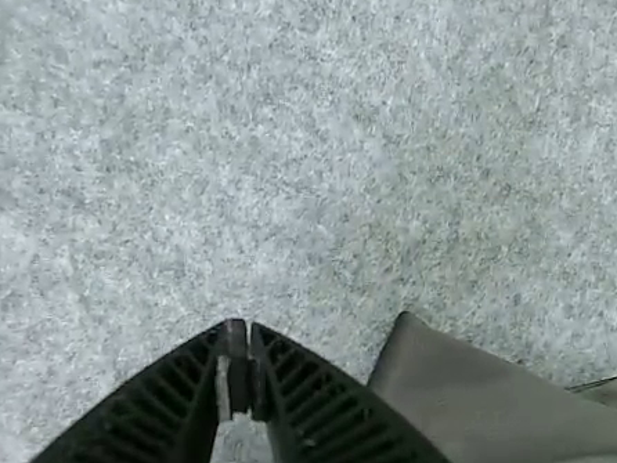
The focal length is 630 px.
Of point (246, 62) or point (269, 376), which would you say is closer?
point (269, 376)

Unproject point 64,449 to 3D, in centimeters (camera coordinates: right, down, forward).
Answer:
(-3.6, 3.2, 9.1)

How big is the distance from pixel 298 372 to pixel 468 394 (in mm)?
124

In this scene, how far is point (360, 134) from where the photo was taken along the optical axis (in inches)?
8.27

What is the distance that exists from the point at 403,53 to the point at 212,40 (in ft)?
0.210

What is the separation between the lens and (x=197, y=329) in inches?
7.92

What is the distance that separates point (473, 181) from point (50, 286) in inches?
5.71

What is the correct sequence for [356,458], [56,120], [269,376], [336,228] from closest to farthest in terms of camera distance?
1. [356,458]
2. [269,376]
3. [56,120]
4. [336,228]

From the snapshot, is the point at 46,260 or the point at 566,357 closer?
the point at 46,260

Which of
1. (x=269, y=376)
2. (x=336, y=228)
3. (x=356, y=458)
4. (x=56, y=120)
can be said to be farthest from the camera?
(x=336, y=228)

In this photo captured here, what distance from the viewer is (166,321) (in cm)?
19.7

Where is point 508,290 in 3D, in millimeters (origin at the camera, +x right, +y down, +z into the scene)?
(72, 22, 233)

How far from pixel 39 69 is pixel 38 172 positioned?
2.9cm

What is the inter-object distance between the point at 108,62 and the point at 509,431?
0.180 m

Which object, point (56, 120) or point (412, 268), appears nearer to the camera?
point (56, 120)

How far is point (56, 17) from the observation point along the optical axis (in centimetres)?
17.6

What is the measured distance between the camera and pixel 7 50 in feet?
0.568

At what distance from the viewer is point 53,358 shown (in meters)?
0.188

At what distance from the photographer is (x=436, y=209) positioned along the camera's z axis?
0.222 m

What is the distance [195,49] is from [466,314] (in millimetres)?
131

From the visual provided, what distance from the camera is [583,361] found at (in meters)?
0.245

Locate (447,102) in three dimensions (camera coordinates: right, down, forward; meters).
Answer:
(0.047, -0.044, 0.218)

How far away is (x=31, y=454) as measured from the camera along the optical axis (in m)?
0.190
